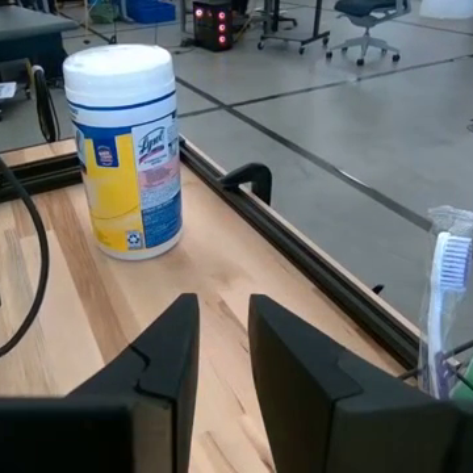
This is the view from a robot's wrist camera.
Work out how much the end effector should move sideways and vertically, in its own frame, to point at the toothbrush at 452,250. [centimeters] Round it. In the end effector's frame, pointing the fingers straight at the toothbrush at 452,250 calls for a shift of 13 cm to the right and 3 cm down.
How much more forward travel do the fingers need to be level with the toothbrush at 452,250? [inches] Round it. 4 in along the approach axis.
